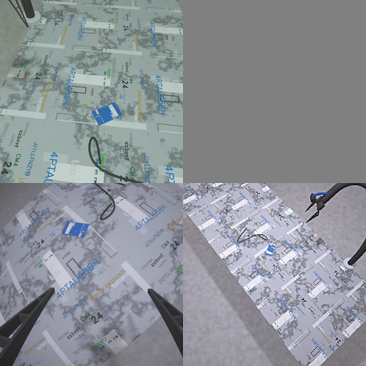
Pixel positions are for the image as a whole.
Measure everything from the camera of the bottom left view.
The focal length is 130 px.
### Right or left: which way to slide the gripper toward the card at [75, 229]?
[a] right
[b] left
[b] left

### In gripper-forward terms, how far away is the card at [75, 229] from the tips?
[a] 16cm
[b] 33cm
[b] 33cm

